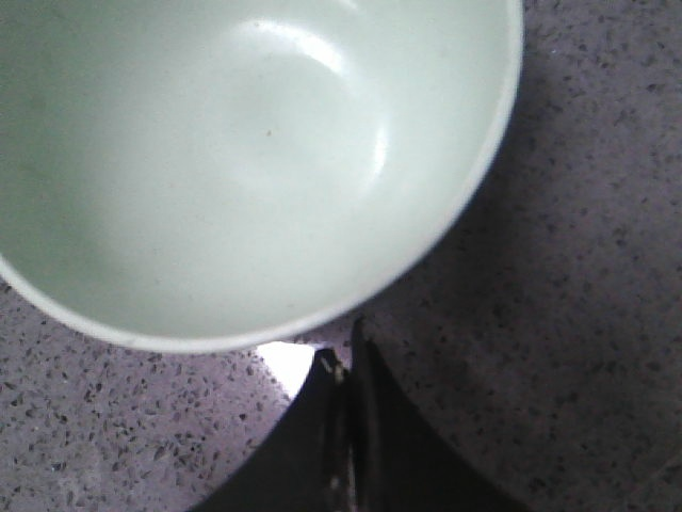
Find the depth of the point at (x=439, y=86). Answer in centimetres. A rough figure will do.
13 cm.

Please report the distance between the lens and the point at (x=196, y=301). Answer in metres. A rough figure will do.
0.12 m.

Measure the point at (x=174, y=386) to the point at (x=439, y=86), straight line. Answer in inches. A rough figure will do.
4 in.

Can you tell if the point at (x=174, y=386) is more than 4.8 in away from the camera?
Yes.

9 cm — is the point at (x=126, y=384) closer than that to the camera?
No.

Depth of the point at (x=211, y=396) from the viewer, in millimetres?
154 mm.

